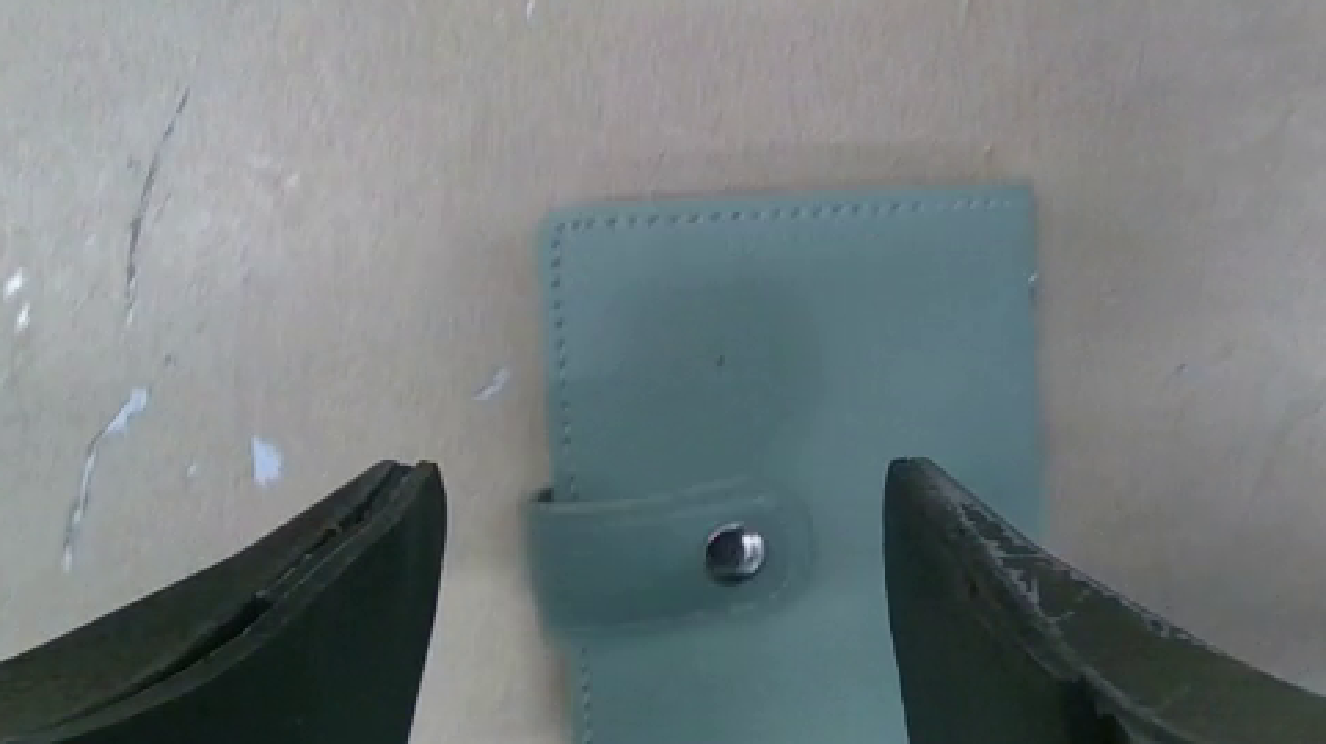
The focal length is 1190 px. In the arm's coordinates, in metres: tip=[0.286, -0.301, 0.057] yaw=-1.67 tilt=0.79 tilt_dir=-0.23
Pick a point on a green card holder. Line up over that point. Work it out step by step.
Green card holder: at (787, 332)
Spot straight below the gripper: (643, 449)
Gap right in the picture ≈ 0.020 m
Gap up in the picture ≈ 0.017 m
Picture right, in the arm's axes = (cos(yaw), sin(yaw)) = (cos(-1.67), sin(-1.67)) = (-0.099, -0.995)
Picture up, in the arm's axes = (-sin(yaw), cos(yaw)) = (0.995, -0.099)
Move = gap right × picture right + gap up × picture up = 0.020 × (-0.099, -0.995) + 0.017 × (0.995, -0.099) = (0.015, -0.022) m
Goal = tip + move = (0.286, -0.301) + (0.015, -0.022) = (0.301, -0.323) m
Distance to move = √(0.015² + (-0.022)²) = 0.027 m
Lined up to begin with (within 0.02 m)? 0.027 ≥ 0.02, so no
